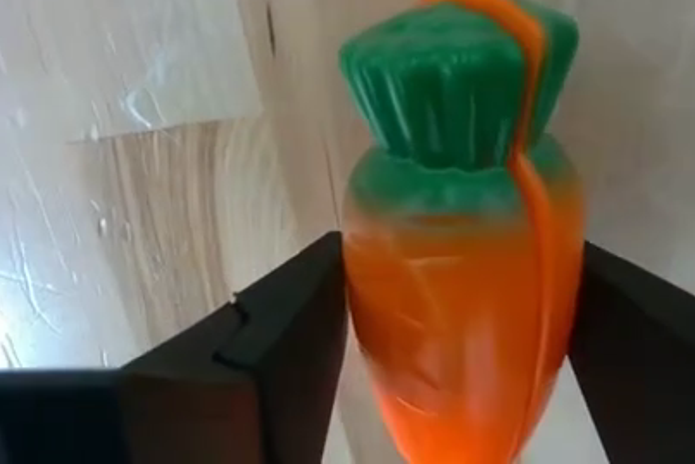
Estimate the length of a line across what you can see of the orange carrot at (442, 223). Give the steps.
Actual size ~ 3.8 cm
Endpoints: (345, 226), (581, 221)
Size in the image = sqrt((581 - 345)**2 + (226 - 221)**2) = 236 px
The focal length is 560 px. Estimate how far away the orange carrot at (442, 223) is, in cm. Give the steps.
Distance = focal length * actual size / size in the image = 560 * 3.8 / 236 = 9.0 cm
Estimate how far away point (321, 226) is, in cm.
12.4
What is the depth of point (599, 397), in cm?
8.5
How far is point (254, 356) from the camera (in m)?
0.060
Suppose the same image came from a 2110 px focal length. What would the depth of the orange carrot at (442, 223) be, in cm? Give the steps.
Distance = focal length * actual size / size in the image = 2110 * 3.8 / 236 = 34.0 cm
